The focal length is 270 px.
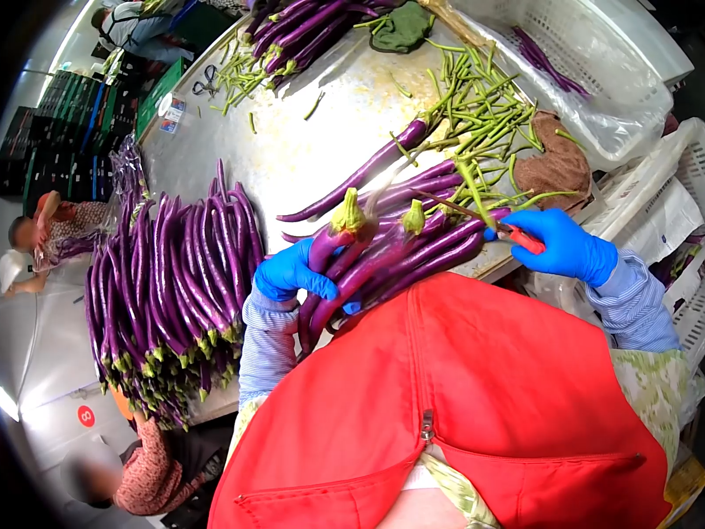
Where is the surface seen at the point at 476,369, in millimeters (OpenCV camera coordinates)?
(95, 83, 183)

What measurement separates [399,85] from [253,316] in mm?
493

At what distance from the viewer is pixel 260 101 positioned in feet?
1.850

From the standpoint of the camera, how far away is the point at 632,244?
296 mm

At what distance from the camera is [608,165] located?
1.148ft

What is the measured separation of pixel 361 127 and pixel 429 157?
15.0cm

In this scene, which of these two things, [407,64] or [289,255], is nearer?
[289,255]

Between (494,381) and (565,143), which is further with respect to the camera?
(565,143)

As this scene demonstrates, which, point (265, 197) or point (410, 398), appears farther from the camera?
point (265, 197)

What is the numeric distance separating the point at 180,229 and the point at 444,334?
0.626m

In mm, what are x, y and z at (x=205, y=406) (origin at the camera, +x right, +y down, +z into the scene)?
(-539, 492, 757)

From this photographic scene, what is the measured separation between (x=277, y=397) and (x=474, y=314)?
23.0 cm

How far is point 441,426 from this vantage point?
149 mm

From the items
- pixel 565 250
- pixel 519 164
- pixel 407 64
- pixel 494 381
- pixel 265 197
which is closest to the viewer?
pixel 494 381

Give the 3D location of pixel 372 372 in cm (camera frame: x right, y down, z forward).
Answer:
(1.5, 9.3, 22.0)

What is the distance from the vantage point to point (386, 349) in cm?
24.3

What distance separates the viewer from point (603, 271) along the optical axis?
0.193 metres

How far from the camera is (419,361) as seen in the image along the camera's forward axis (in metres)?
0.217

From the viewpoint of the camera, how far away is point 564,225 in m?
0.218

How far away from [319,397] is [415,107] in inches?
19.69

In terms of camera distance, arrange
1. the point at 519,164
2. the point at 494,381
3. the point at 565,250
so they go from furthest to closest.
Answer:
the point at 519,164 > the point at 565,250 > the point at 494,381

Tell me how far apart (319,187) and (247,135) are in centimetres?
26.3

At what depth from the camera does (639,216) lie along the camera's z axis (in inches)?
11.43
